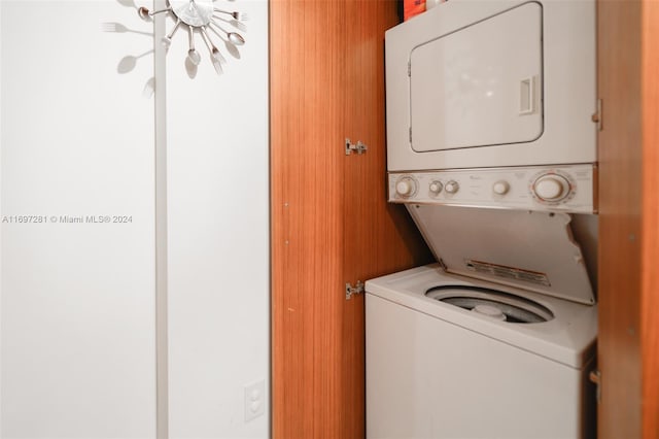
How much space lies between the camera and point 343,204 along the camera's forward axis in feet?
5.35

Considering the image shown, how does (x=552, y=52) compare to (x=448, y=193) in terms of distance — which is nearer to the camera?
(x=552, y=52)

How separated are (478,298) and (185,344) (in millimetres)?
1393

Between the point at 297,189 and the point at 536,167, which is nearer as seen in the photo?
the point at 536,167

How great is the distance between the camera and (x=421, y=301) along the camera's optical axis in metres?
1.41

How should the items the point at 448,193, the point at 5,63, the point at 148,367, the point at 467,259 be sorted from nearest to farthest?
the point at 5,63, the point at 148,367, the point at 448,193, the point at 467,259

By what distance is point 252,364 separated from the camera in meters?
1.46

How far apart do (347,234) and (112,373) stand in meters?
1.10

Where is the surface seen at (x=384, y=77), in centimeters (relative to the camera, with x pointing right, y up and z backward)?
(30, 76, -177)

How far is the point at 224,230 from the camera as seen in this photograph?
1.37m

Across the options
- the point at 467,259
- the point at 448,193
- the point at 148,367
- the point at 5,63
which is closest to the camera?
the point at 5,63

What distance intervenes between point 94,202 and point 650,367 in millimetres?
1689

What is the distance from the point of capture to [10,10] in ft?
3.30

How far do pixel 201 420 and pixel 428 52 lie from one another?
1.86m

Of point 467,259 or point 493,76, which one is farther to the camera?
point 467,259

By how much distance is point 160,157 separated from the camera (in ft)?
4.04

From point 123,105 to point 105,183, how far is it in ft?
0.93

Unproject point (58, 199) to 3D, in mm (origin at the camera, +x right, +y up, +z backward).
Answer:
(-892, 66, -1084)

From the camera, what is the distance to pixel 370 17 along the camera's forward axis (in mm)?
1716

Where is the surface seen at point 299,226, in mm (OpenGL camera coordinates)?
(-139, -31, -1515)

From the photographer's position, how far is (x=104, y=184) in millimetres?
1146

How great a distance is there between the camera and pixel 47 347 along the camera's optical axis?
1.09m

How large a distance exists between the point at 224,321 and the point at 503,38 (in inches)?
62.1
